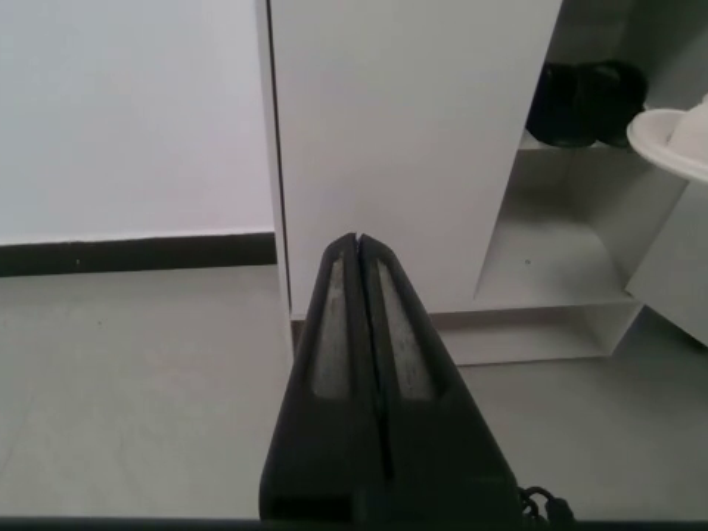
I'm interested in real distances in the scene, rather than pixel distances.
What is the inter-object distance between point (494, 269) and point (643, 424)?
1.129 ft

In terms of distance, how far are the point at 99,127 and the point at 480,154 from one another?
624mm

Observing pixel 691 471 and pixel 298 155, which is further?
pixel 691 471

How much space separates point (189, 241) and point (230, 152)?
8.51 inches

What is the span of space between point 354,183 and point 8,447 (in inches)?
26.30

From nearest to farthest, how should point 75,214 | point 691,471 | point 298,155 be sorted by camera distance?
point 298,155 → point 691,471 → point 75,214

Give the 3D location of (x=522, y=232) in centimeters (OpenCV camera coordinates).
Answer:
(29.4, -5.8, 88.5)

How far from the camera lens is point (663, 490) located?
0.73 metres

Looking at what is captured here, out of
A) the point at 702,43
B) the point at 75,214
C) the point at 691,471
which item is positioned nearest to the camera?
the point at 702,43

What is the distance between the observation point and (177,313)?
3.002 ft

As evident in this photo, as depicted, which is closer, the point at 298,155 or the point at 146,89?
the point at 298,155

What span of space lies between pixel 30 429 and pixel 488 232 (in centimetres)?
75.7

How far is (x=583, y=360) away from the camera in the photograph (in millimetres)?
898

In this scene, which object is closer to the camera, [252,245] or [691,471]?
[691,471]

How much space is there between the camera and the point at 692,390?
867 mm

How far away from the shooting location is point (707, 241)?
67.0 cm

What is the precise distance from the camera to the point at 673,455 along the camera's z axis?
77.7cm

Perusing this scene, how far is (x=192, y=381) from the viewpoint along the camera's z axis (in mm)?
813

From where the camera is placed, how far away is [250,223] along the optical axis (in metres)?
0.96

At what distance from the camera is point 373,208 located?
1.968 feet

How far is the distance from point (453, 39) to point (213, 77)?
0.44 meters

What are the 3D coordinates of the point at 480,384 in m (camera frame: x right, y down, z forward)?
(0.211, 0.203, 0.844)

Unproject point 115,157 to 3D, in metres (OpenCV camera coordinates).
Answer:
(-0.424, -0.192, 0.831)
